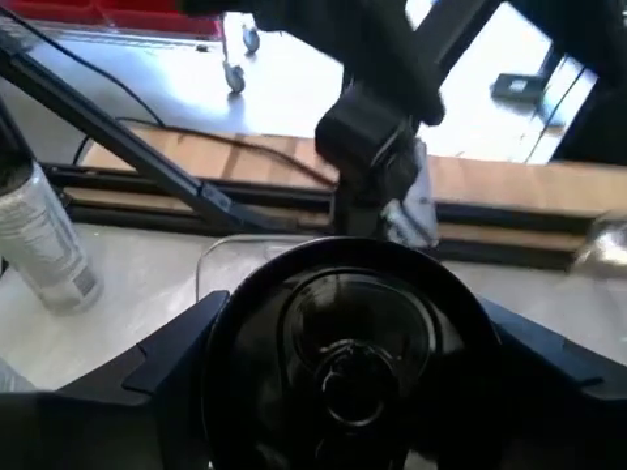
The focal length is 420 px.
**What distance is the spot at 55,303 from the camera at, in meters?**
0.383

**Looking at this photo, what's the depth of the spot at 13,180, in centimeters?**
29.5

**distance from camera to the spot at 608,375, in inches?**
2.5

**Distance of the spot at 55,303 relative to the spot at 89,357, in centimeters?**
6.0

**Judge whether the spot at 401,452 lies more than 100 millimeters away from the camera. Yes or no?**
no

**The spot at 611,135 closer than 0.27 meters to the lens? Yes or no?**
no

